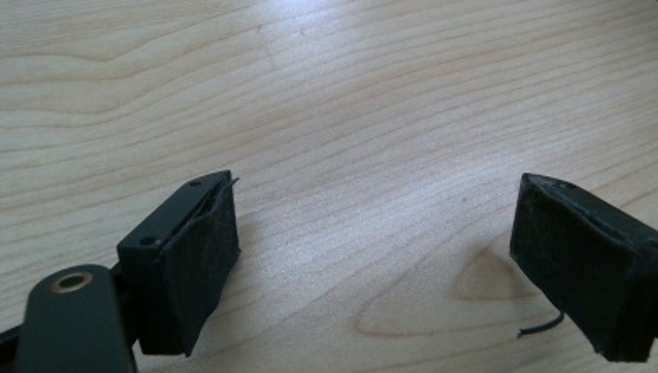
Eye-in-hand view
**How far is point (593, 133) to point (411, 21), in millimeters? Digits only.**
81

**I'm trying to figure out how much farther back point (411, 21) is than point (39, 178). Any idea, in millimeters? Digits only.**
37

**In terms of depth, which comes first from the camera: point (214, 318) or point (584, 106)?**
point (214, 318)

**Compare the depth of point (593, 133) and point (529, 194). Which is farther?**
point (593, 133)

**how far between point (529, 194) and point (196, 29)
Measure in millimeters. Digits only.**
132

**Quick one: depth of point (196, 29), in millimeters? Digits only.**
144

